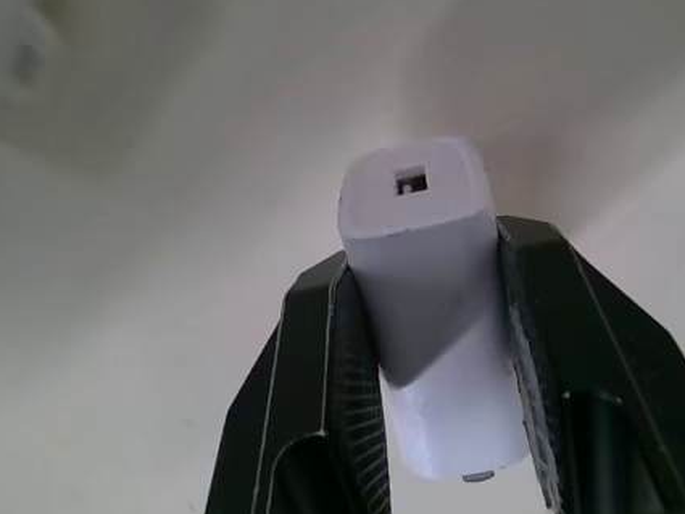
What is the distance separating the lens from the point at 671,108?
3.86 inches

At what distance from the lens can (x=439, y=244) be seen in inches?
3.24

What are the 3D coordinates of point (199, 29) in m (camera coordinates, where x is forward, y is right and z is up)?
(0.111, -0.025, 0.040)

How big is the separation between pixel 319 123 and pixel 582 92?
45 millimetres

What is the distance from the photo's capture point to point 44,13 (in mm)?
111

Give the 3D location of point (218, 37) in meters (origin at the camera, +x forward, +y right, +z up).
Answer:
(0.111, -0.022, 0.039)

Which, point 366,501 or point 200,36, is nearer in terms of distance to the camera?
point 366,501

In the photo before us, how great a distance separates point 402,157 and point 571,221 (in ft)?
0.13

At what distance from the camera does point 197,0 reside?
10.8 centimetres

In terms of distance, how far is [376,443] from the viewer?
0.08 meters

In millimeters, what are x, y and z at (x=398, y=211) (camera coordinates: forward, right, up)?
(83, 7, 6)

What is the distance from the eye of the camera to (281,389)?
0.07m

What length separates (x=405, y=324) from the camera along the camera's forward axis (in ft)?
0.29

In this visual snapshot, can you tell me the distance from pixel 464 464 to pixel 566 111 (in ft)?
0.20

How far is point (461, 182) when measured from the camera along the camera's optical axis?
8.4 cm

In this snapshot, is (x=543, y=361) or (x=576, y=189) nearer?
(x=543, y=361)

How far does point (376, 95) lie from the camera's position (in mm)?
110

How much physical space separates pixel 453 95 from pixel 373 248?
3.8cm

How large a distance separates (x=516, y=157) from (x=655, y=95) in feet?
0.08

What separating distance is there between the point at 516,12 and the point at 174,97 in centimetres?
6.3
